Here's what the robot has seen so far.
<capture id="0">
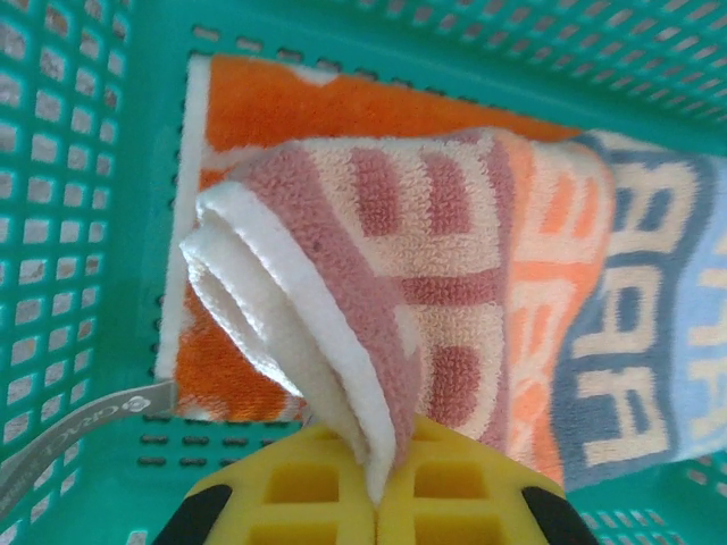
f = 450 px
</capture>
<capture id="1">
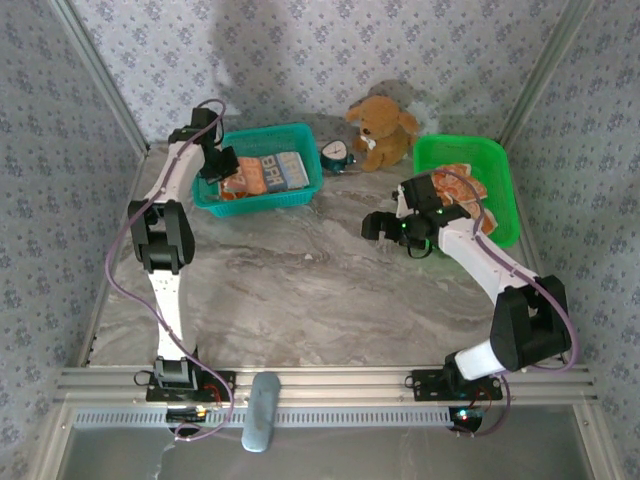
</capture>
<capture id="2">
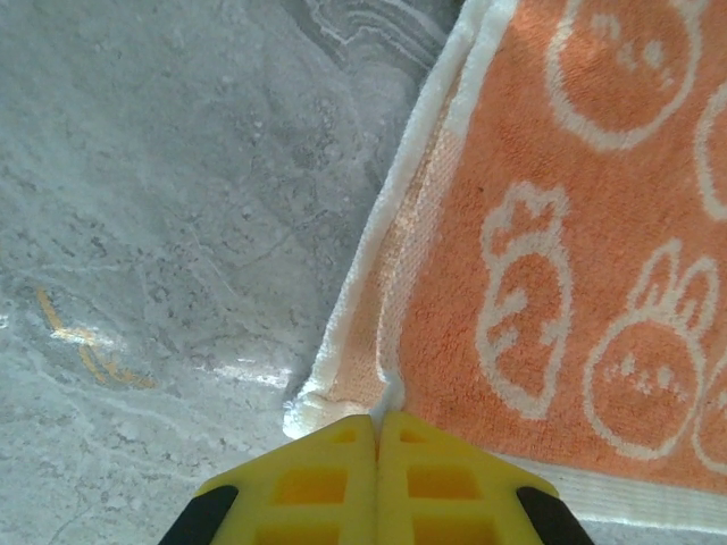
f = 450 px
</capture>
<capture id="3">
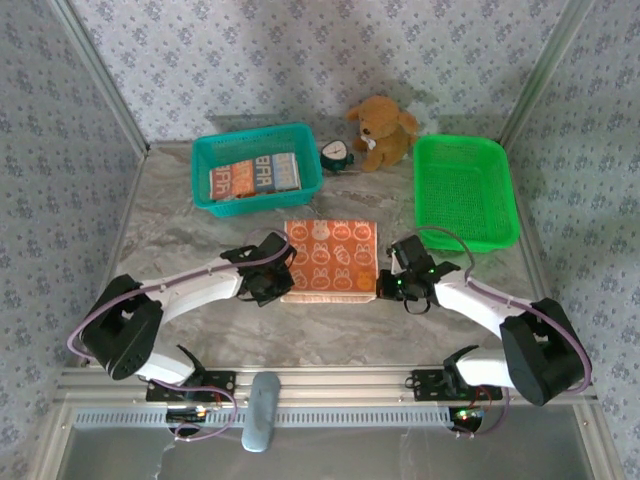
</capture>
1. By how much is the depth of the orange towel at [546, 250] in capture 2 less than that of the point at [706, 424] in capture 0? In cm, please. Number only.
6.5
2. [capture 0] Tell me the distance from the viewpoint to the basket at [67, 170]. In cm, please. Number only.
12.2
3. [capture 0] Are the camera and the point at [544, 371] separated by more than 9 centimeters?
Yes
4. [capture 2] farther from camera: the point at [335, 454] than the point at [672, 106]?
No
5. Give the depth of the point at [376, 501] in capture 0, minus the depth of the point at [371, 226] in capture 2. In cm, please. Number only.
-4.8
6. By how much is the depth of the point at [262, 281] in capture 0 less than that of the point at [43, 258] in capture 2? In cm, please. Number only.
2.6
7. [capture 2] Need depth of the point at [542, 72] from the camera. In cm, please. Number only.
11.1
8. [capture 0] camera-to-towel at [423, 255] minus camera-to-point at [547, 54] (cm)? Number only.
-7.7
